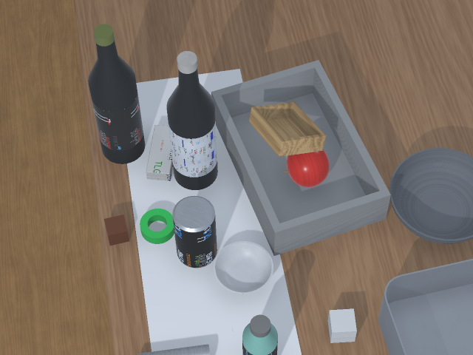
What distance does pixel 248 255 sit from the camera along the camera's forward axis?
170.9cm

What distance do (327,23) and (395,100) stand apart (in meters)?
0.22

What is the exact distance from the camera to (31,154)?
2873 mm

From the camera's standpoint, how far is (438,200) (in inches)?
69.67

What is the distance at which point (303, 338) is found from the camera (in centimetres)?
163.7

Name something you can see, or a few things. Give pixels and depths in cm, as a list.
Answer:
- bottle [115,101]: 167.5 cm
- can [195,231]: 160.7 cm

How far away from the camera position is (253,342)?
4.987 feet

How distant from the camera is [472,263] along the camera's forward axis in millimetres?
1622

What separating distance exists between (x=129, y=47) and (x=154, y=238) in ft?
1.41

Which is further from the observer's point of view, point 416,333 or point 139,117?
point 139,117

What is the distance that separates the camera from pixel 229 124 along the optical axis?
1772 mm

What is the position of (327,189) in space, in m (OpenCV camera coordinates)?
(0.153, 0.021, 1.784)

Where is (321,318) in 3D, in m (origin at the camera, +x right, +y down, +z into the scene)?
(0.134, 0.222, 1.656)

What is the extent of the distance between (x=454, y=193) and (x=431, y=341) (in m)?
0.28

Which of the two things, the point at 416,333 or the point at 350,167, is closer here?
the point at 416,333

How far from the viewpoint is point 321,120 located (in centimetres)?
186.3

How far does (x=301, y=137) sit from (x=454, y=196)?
28.7 cm

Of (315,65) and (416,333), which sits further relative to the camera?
(315,65)
